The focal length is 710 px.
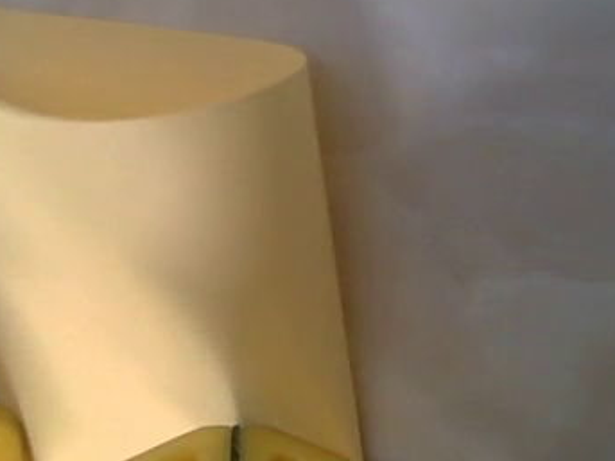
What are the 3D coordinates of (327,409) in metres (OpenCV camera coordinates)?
(0.002, 0.020, 0.082)

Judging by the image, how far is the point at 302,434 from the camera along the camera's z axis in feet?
0.283

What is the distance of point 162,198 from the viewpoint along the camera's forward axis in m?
0.086

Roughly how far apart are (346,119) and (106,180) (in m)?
0.038

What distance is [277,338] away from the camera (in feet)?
0.274

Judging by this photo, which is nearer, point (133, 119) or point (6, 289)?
point (133, 119)

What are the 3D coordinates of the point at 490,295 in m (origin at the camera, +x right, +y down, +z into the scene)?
(0.016, 0.006, 0.066)

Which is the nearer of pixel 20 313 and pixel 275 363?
pixel 275 363

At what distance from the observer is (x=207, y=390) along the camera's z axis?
95mm

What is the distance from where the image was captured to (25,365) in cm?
13.3

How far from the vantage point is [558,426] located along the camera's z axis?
0.214 ft

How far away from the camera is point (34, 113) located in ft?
0.343

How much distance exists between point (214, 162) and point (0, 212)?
6.0 centimetres

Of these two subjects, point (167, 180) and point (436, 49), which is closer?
point (436, 49)

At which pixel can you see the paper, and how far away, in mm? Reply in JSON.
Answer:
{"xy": [146, 225], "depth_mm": 90}

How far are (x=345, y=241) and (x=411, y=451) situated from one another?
0.077 ft

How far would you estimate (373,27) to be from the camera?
0.217ft
